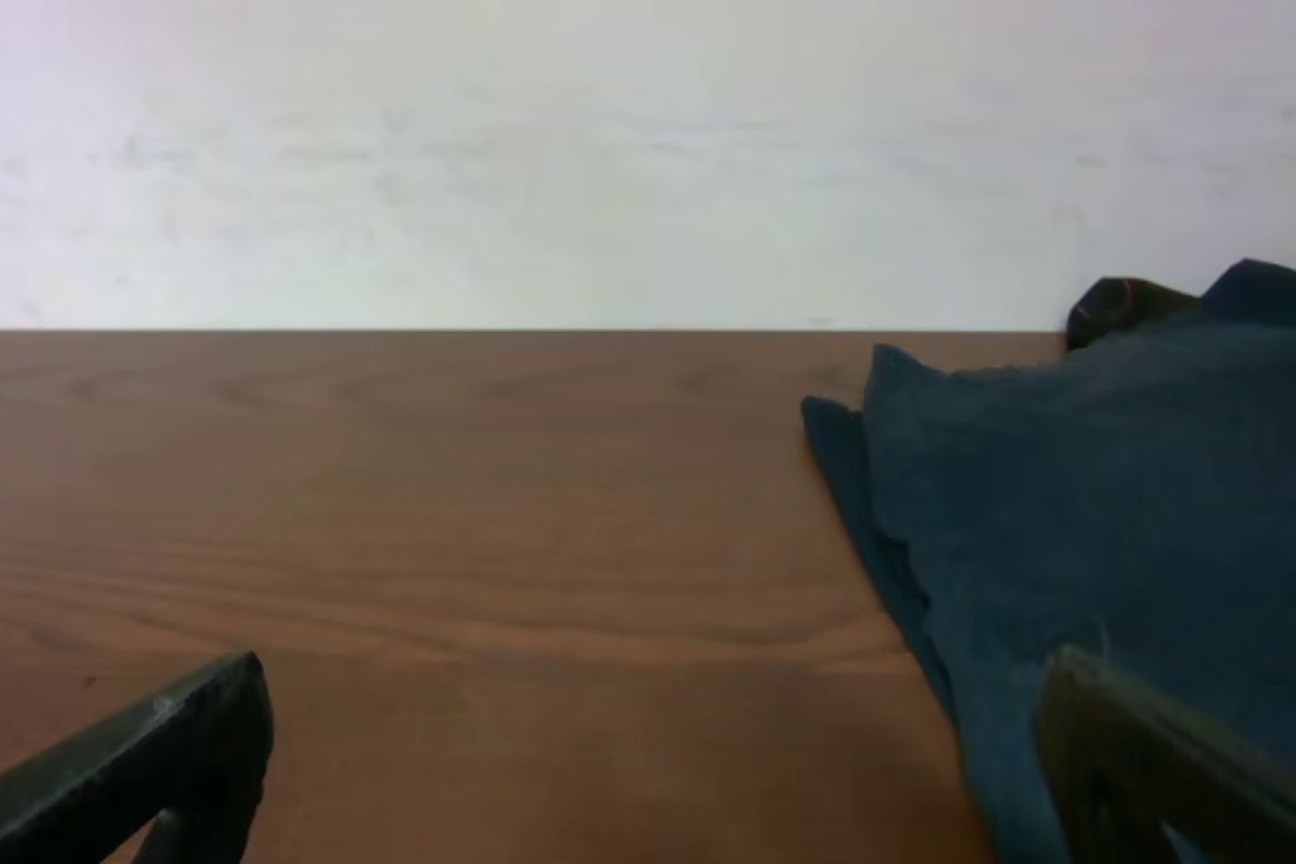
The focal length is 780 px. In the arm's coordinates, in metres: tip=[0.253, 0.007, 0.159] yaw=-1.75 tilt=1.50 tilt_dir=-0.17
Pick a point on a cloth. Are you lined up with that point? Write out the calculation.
Cloth: pixel (1141, 526)
Going straight down, the gripper lands: below the image
Offset right in the image ~ 0.205 m
Offset up in the image ~ 0.207 m
Image right, in the arm's axes = (cos(yaw), sin(yaw)) = (cos(-1.75), sin(-1.75)) = (-0.178, -0.984)
Image up, in the arm's axes = (-sin(yaw), cos(yaw)) = (0.984, -0.178)
Move = offset right * image right + offset up * image up = 0.205 * (-0.178, -0.984) + 0.207 * (0.984, -0.178) = (0.167, -0.239) m
Target = tip + move = (0.253, 0.007) + (0.167, -0.239) = (0.420, -0.232) m
Length of the move = sqrt(0.167**2 + (-0.239)**2) = 0.292 m
Lined up (within 0.02 m)? 0.292 >= 0.02, so no
